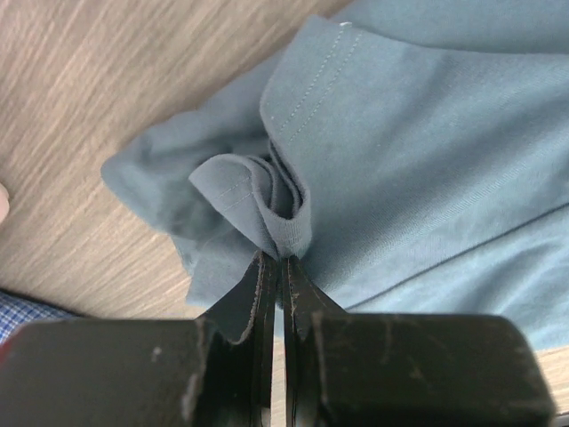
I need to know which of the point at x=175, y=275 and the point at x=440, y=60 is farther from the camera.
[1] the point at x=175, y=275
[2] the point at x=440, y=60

1

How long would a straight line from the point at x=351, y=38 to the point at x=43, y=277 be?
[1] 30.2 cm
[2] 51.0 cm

1

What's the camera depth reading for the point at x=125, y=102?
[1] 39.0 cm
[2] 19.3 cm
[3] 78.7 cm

2

